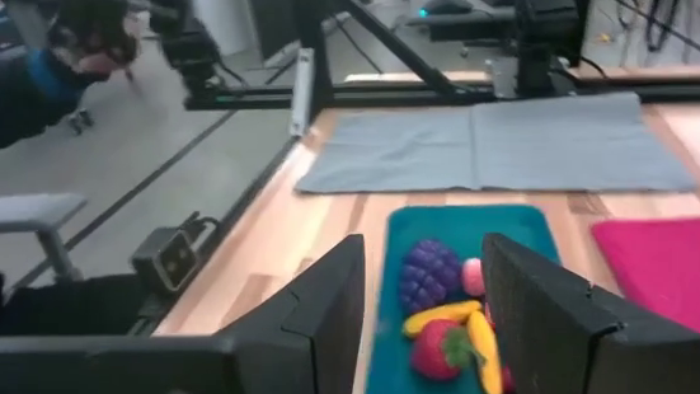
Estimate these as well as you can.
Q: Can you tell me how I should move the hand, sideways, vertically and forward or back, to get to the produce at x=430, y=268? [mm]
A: right 25 mm, down 124 mm, forward 182 mm
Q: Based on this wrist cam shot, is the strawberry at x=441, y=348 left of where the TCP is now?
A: no
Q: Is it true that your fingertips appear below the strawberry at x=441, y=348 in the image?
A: no
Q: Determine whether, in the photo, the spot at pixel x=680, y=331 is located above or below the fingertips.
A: below
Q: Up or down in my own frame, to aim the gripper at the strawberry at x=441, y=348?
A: down
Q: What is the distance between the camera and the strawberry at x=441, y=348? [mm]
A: 269 mm
